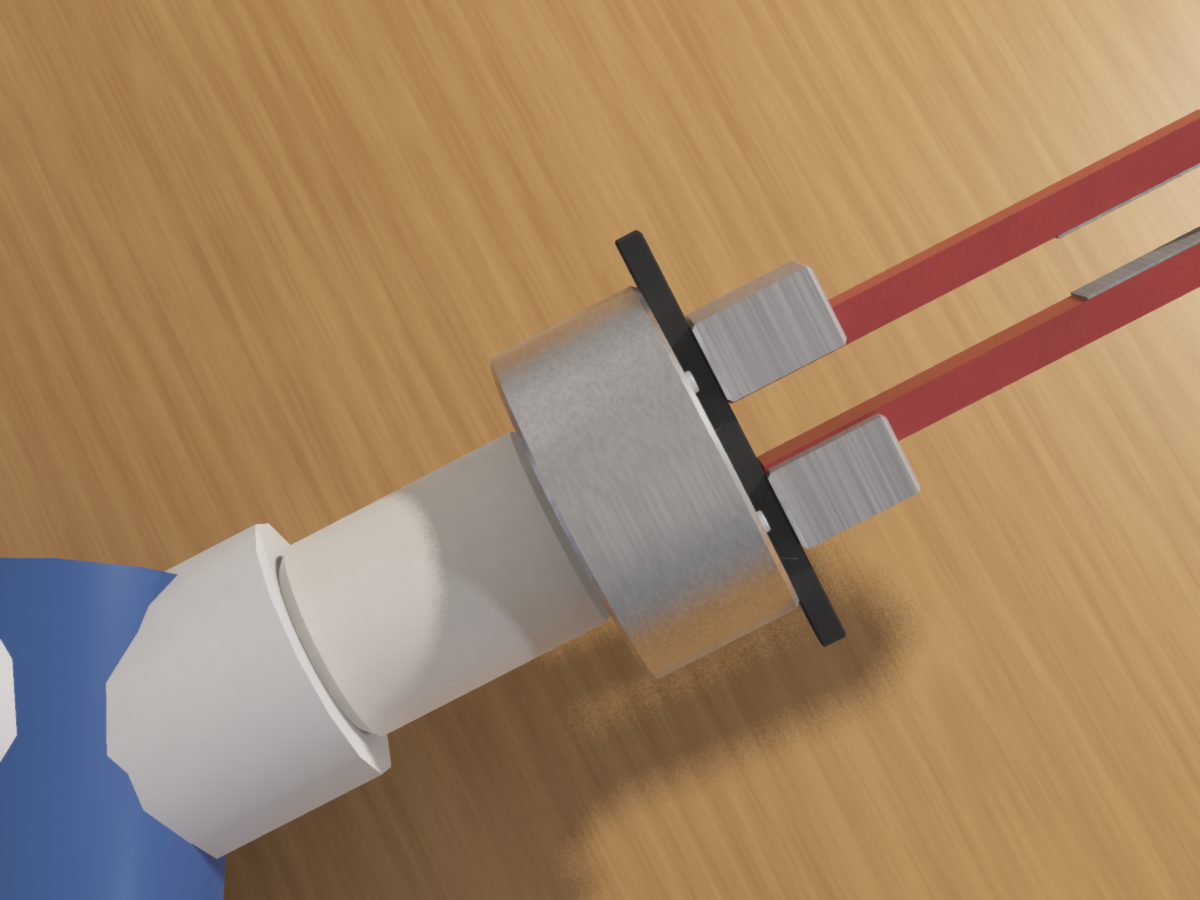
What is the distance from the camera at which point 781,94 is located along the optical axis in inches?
23.41

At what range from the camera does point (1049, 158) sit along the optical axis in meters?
0.59

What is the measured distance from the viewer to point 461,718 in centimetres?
54.9

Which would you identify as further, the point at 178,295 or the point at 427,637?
the point at 178,295

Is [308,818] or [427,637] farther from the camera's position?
[308,818]

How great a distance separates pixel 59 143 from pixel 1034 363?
282mm

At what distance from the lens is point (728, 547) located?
438 mm

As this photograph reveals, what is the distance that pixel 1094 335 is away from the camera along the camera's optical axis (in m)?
0.47

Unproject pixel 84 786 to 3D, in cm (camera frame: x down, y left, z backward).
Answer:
(7.0, 10.7, -44.4)

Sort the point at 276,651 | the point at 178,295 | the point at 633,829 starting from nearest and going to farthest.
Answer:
the point at 276,651 → the point at 633,829 → the point at 178,295

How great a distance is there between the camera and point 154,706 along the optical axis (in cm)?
44.8

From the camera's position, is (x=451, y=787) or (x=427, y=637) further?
(x=451, y=787)

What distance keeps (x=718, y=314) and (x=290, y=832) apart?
0.18m

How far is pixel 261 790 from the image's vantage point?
45.5 centimetres

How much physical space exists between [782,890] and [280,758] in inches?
5.87

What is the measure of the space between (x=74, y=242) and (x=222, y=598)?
17.0 centimetres

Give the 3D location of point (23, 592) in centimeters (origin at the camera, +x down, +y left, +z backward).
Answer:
(3.0, 12.1, -45.1)

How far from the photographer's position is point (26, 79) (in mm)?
598

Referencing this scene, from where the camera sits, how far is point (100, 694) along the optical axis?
17.69 inches

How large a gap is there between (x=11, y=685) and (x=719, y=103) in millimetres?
259

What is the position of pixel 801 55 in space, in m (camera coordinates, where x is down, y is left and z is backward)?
(-0.110, -0.056, -0.598)

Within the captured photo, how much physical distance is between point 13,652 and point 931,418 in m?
0.20

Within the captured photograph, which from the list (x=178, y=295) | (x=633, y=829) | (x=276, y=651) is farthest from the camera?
(x=178, y=295)
